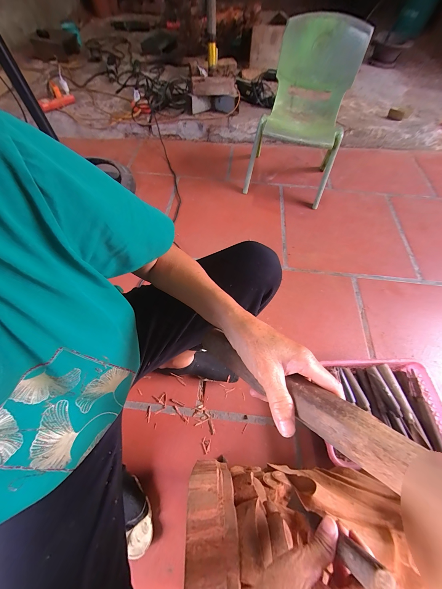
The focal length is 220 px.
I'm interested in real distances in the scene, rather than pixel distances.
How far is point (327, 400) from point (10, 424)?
0.30m

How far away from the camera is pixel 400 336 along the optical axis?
720 millimetres

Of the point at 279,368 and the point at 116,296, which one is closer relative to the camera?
the point at 279,368

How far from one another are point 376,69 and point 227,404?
2719 millimetres

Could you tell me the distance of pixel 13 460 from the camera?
199mm

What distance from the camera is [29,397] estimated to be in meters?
0.23

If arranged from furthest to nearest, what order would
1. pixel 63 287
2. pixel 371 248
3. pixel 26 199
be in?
pixel 371 248 > pixel 63 287 > pixel 26 199

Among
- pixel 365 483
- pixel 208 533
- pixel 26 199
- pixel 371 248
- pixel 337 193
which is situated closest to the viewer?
pixel 26 199

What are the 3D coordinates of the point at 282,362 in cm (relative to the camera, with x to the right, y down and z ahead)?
(6.4, 7.0, 22.7)

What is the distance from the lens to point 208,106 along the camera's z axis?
3.808 ft

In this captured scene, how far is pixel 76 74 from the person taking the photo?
1.37 meters

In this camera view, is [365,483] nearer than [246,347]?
No

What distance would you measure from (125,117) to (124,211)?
4.191 ft

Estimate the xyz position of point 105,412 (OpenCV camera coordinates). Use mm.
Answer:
(-158, 161, 298)

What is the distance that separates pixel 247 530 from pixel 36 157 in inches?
17.99

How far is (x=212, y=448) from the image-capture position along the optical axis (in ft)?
1.82

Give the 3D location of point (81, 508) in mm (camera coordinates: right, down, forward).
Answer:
(-186, 287, 292)

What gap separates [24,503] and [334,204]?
1.25m

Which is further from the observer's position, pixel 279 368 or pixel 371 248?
pixel 371 248

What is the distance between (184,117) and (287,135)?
661mm

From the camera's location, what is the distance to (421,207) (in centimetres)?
102.4

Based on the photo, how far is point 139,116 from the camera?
114.4cm

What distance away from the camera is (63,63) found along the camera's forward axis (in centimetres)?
139.3
